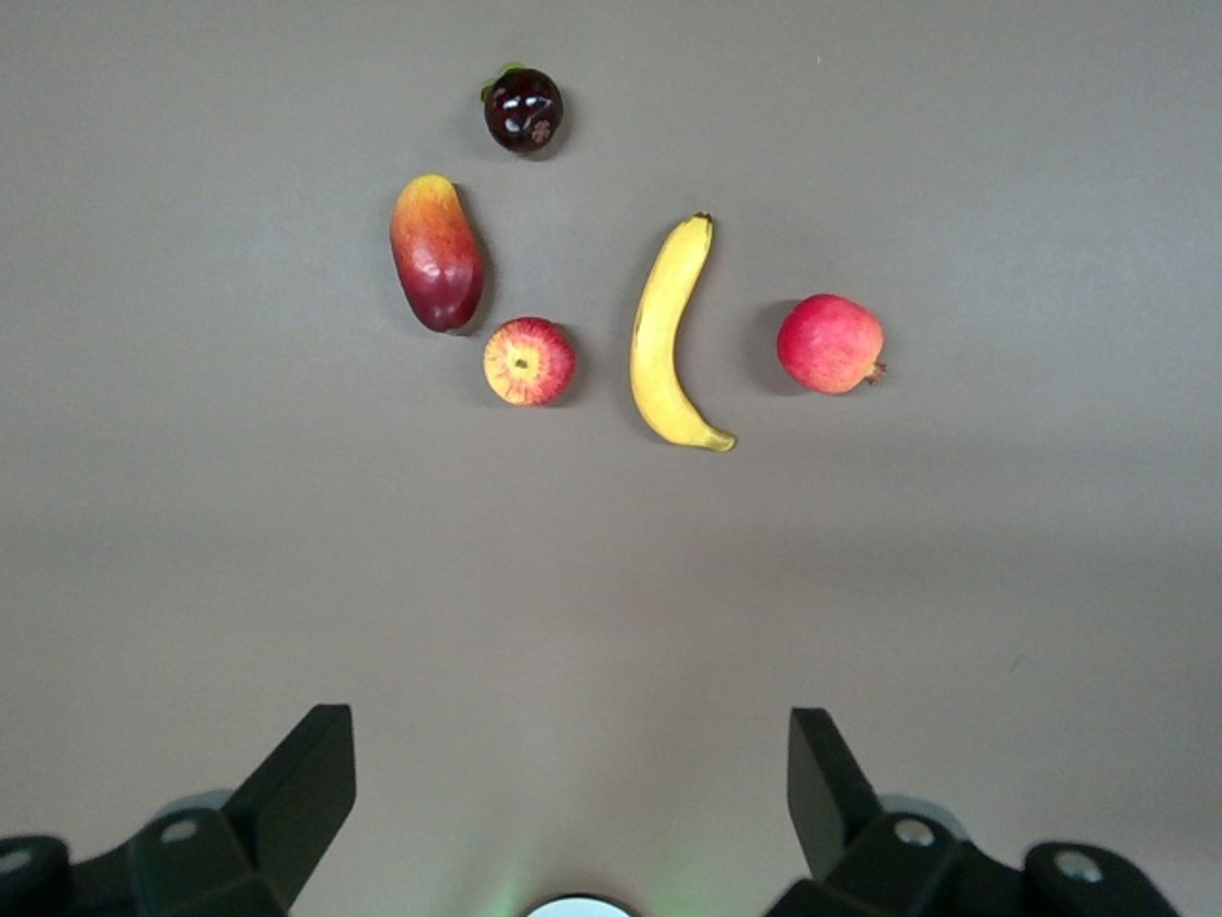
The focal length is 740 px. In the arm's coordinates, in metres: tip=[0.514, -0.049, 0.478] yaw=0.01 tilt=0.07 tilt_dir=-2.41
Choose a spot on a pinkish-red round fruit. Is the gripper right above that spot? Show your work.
Pinkish-red round fruit: pixel (829, 342)
Going straight down, the gripper lands at: (636, 461)
Error right in the picture: about 0.149 m
Error up in the picture: about 0.097 m
Picture right, in the arm's axes = (cos(yaw), sin(yaw)) = (cos(0.01), sin(0.01)) = (1.000, 0.010)
Picture up, in the arm's axes = (-sin(yaw), cos(yaw)) = (-0.010, 1.000)
Move = error right * picture right + error up * picture up = 0.149 * (1.000, 0.010) + 0.097 * (-0.010, 1.000) = (0.148, 0.098) m
Goal = tip + move = (0.514, -0.049) + (0.148, 0.098) = (0.662, 0.049) m
Distance to move = sqrt(0.148^2 + 0.098^2) = 0.178 m
Lined up (within 0.02 m)? 0.178 >= 0.02, so no
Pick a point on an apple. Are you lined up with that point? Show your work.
Apple: pixel (527, 354)
Going straight down, the gripper lands at: (636, 461)
Error right in the picture: about -0.079 m
Error up in the picture: about 0.094 m
Picture right, in the arm's axes = (cos(yaw), sin(yaw)) = (cos(0.01), sin(0.01)) = (1.000, 0.010)
Picture up, in the arm's axes = (-sin(yaw), cos(yaw)) = (-0.010, 1.000)
Move = error right * picture right + error up * picture up = -0.079 * (1.000, 0.010) + 0.094 * (-0.010, 1.000) = (-0.080, 0.093) m
Goal = tip + move = (0.514, -0.049) + (-0.080, 0.093) = (0.434, 0.044) m
Distance to move = sqrt((-0.080)^2 + 0.093^2) = 0.123 m
Lined up (within 0.02 m)? 0.123 >= 0.02, so no
